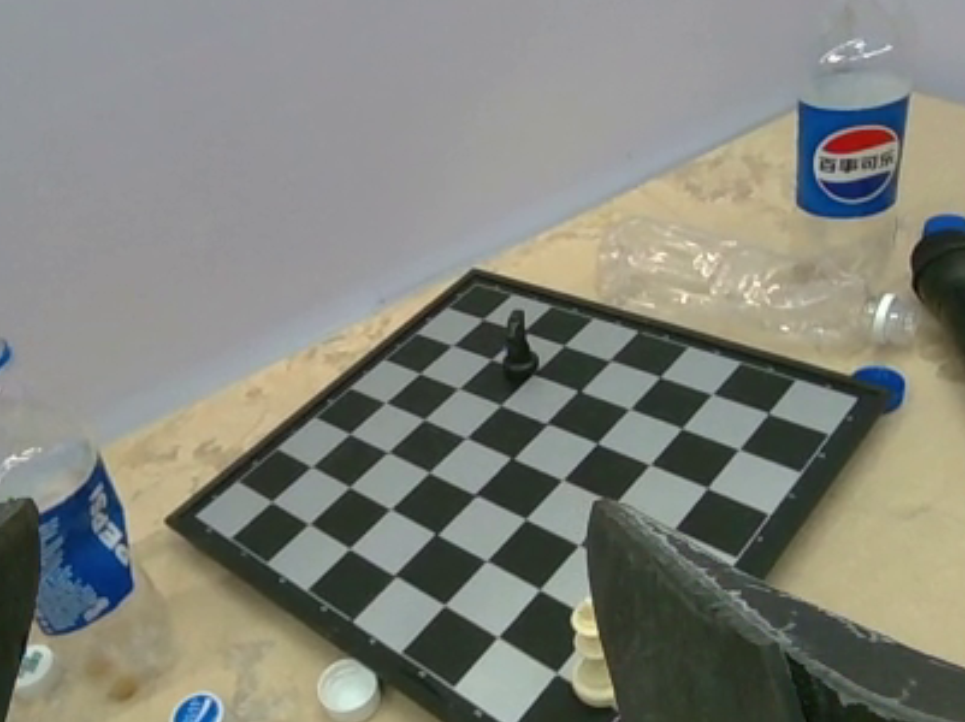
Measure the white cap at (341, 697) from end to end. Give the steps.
Real size ≈ 2.8 cm
Edges: (327, 712), (368, 672)
Size in pixels = √((368 − 327)² + (712 − 672)²) = 57 px
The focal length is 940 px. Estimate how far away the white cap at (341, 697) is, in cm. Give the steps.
Depth = focal length × real size ÷ size in pixels = 940 × 2.8 ÷ 57 = 46.2 cm
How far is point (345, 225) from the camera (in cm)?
75.2
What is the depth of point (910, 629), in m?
0.443
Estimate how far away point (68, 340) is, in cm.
69.2
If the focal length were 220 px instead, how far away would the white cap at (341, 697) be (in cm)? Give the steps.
Depth = focal length × real size ÷ size in pixels = 220 × 2.8 ÷ 57 = 10.8 cm
